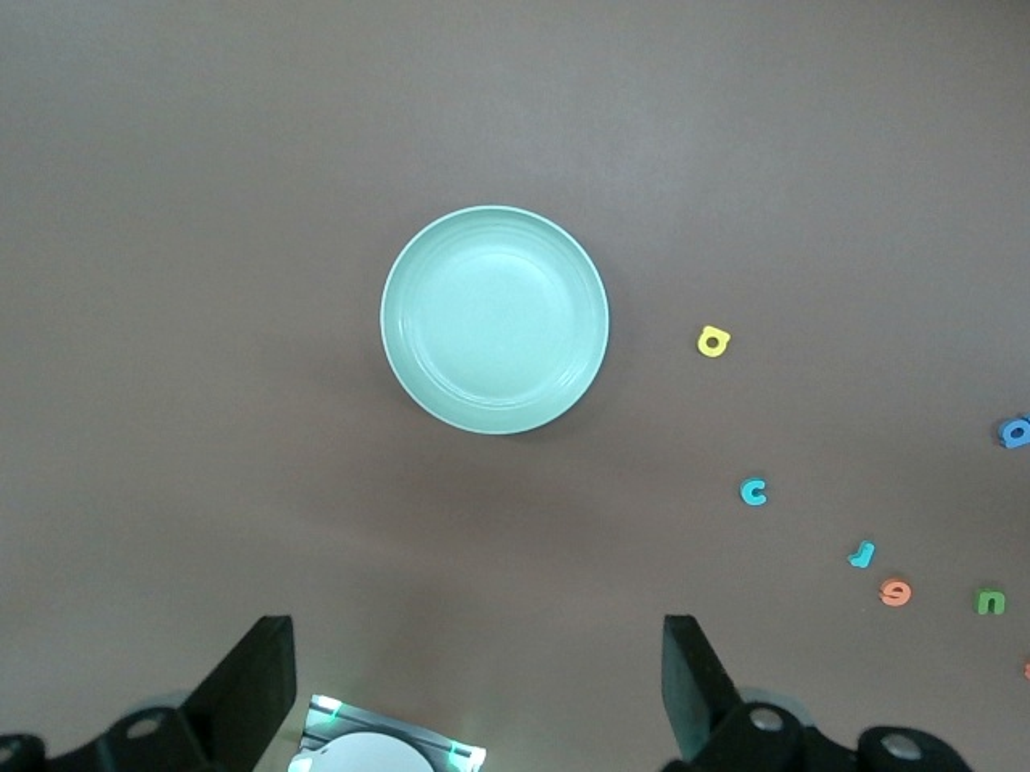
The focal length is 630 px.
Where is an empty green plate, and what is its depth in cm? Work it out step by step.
Pixel: (494, 319)
Opposite edges: (380, 320), (609, 320)
Apparent size = 609 − 380 = 229 px
Actual size ≈ 19.8 cm
Depth = focal length × actual size ÷ apparent size = 630 × 19.8 ÷ 229 = 54.5 cm
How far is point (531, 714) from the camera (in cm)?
65.1
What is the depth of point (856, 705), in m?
0.62
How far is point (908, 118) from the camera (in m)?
0.50
